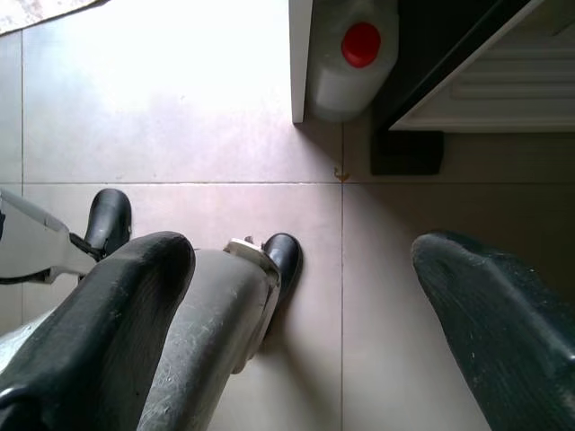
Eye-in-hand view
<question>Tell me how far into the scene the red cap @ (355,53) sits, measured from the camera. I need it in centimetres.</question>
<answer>Roughly 39.2 cm.</answer>
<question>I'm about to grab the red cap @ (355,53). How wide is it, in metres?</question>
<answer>Around 0.040 m across.</answer>
